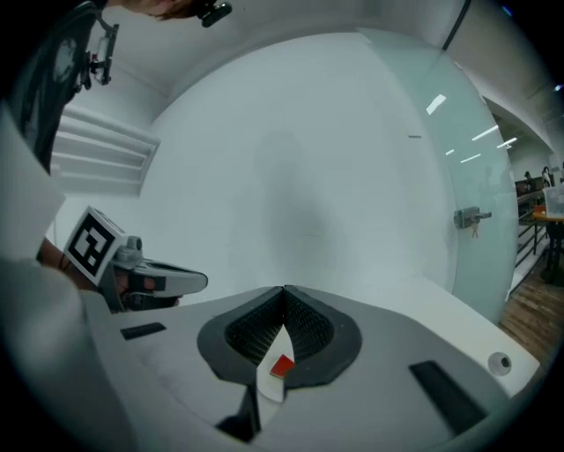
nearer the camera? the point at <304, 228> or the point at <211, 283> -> the point at <304, 228>
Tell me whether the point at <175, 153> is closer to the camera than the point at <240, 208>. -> no
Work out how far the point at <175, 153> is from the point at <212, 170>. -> around 500 mm
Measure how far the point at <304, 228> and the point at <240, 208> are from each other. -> around 325 mm
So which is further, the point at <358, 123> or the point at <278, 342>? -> the point at <278, 342>
